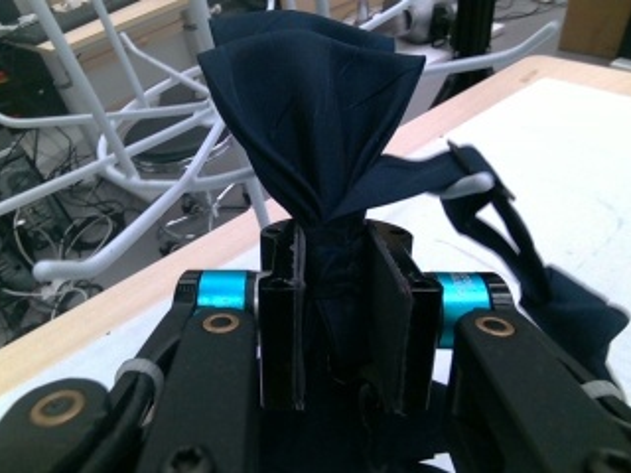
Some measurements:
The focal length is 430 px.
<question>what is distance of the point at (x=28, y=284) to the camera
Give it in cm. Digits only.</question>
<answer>133.1</answer>
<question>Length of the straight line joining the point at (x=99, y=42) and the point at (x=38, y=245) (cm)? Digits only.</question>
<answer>75.1</answer>
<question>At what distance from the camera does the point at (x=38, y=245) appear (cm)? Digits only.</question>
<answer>144.6</answer>
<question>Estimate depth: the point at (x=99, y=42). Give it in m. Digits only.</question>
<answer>1.130</answer>
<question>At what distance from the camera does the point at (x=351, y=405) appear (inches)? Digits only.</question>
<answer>3.6</answer>
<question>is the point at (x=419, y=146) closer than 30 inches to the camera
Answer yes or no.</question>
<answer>Yes</answer>
